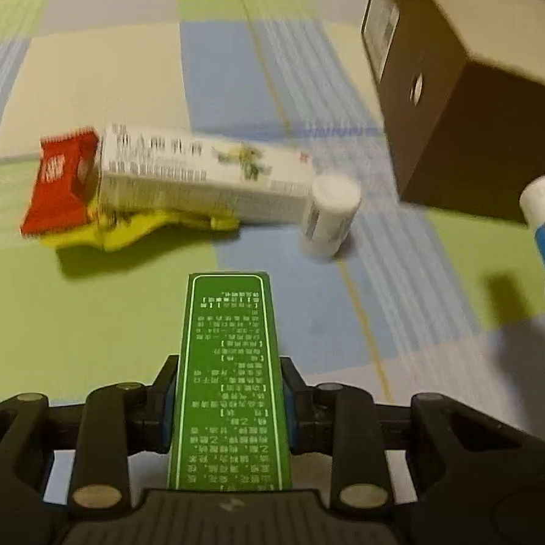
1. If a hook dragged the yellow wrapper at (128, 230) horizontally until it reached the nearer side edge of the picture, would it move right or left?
Left
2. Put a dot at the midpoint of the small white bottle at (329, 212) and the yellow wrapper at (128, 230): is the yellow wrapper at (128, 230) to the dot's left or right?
Left
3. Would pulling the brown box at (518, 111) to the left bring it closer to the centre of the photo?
Yes
